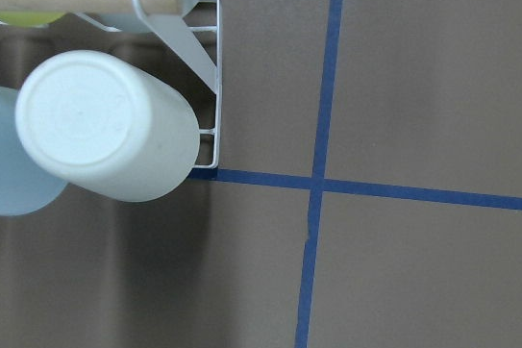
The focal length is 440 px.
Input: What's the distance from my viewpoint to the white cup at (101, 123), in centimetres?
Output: About 19.0 centimetres from the camera.
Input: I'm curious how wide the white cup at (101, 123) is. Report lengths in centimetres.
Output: 5.7 centimetres or so.
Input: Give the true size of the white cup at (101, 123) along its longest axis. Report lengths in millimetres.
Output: I'd put the white cup at (101, 123) at 96 millimetres.
